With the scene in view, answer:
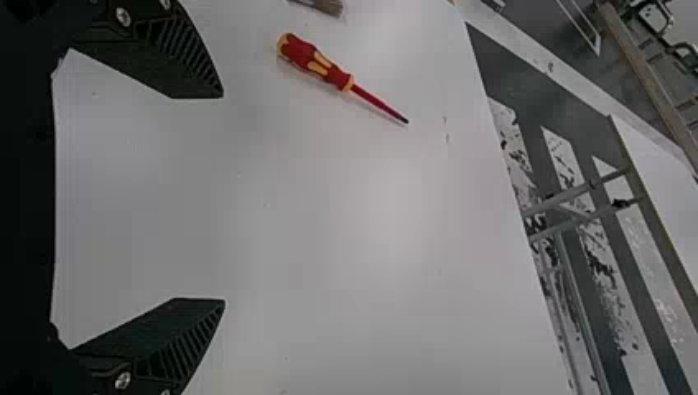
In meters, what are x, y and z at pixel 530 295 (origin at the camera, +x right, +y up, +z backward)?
(0.244, -0.138, -0.492)

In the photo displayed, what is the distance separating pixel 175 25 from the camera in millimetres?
134

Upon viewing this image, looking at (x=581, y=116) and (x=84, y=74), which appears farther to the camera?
(x=581, y=116)

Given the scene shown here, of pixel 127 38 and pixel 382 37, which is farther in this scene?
pixel 382 37

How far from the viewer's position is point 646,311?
2330mm

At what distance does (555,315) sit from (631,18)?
6.989 metres

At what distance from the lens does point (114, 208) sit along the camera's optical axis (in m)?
0.265

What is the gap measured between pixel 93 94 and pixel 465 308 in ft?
1.388

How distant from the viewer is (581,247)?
7.353 feet

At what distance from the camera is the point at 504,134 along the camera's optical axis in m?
2.325

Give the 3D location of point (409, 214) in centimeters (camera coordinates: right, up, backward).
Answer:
(6.6, -2.3, -43.3)

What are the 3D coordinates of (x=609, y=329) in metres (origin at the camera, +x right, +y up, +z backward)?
(1.435, -0.755, -1.991)

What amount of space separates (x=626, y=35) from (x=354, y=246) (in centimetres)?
755.7

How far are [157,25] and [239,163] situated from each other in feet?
0.713

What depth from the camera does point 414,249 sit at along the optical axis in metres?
0.411

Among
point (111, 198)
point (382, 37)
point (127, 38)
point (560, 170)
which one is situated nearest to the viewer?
point (127, 38)

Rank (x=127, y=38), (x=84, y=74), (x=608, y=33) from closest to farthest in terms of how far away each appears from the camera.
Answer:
1. (x=127, y=38)
2. (x=84, y=74)
3. (x=608, y=33)

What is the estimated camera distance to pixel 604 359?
184.3cm

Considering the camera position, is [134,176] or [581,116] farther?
[581,116]

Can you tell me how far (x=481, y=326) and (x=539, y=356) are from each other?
0.101 m

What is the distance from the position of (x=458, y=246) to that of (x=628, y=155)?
96.1 centimetres

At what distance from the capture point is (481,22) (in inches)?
118.12

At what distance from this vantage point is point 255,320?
0.284 meters
